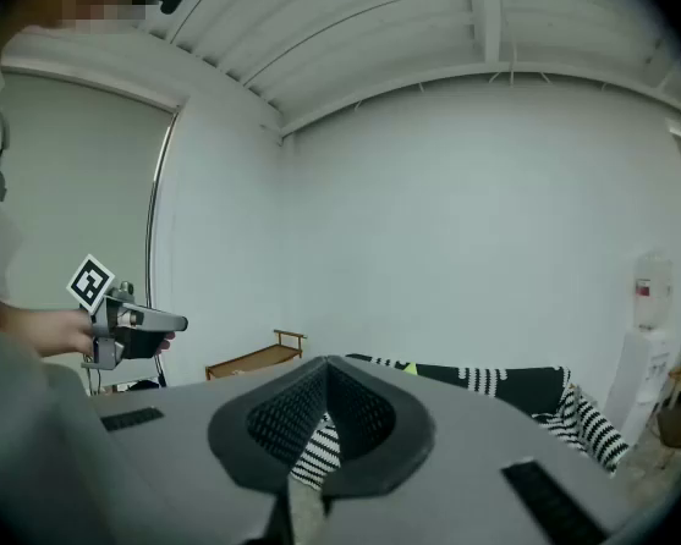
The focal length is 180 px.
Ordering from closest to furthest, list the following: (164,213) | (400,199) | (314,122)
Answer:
(164,213)
(400,199)
(314,122)

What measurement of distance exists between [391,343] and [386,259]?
0.60m

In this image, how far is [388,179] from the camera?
1.26 meters

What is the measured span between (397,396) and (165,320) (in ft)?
0.95

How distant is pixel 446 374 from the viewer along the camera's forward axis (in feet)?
3.33

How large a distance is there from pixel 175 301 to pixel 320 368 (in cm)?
125.7

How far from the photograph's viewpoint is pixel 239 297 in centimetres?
127.0

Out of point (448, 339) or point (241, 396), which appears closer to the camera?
point (241, 396)

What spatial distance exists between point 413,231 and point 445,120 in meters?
0.90

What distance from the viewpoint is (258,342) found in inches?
54.45

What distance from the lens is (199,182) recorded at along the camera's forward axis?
1008 millimetres

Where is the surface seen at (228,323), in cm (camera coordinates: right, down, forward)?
(-80.1, 36.8, 116.9)

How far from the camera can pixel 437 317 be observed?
1111 millimetres

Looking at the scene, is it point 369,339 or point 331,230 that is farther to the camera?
point 331,230

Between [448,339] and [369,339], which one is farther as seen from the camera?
[369,339]

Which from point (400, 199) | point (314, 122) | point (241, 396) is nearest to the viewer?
point (241, 396)

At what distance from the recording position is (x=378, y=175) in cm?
129.0

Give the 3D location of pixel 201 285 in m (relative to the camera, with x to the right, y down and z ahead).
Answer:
(-0.908, 0.088, 1.025)

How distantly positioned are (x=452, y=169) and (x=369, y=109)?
927 millimetres

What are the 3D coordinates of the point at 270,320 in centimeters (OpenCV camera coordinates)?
(-60.4, 42.4, 151.7)

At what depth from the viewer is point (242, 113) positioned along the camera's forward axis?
1244mm

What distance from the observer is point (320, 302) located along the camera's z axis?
1.52 m

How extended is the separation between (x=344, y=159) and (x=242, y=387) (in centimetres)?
169.2
